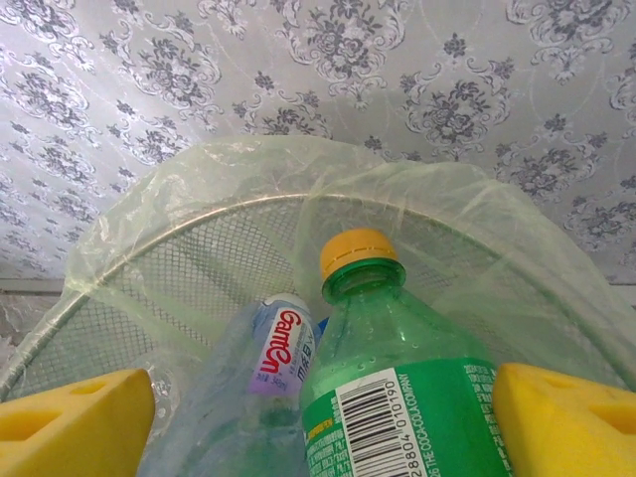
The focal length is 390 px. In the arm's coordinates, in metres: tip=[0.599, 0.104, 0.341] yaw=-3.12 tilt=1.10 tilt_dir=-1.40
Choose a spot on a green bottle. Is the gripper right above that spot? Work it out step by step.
Green bottle: at (416, 397)
Going straight down, the gripper lands at: (329, 391)
Offset right in the image ≈ 0.021 m
Offset up in the image ≈ -0.004 m
Image right, in the arm's axes = (cos(yaw), sin(yaw)) = (cos(-3.12), sin(-3.12)) = (-1.000, -0.022)
Image up, in the arm's axes = (-sin(yaw), cos(yaw)) = (0.022, -1.000)
Move = offset right * image right + offset up * image up = 0.021 * (-1.000, -0.022) + (-0.004) * (0.022, -1.000) = (-0.021, 0.004) m
Goal = tip + move = (0.599, 0.104) + (-0.021, 0.004) = (0.578, 0.108) m
Distance to move = sqrt((-0.021)^2 + 0.004^2) = 0.021 m
Lined up (within 0.02 m)? 0.021 >= 0.02, so no
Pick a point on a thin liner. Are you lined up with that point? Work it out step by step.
Thin liner: at (199, 189)
Going straight down, the gripper lands at: (329, 391)
Offset right in the image ≈ -0.064 m
Offset up in the image ≈ 0.100 m
Image right, in the arm's axes = (cos(yaw), sin(yaw)) = (cos(-3.12), sin(-3.12)) = (-1.000, -0.022)
Image up, in the arm's axes = (-sin(yaw), cos(yaw)) = (0.022, -1.000)
Move = offset right * image right + offset up * image up = -0.064 * (-1.000, -0.022) + 0.100 * (0.022, -1.000) = (0.066, -0.099) m
Goal = tip + move = (0.599, 0.104) + (0.066, -0.099) = (0.665, 0.005) m
Distance to move = sqrt(0.066^2 + (-0.099)^2) = 0.119 m
Lined up (within 0.02 m)? 0.119 >= 0.02, so no
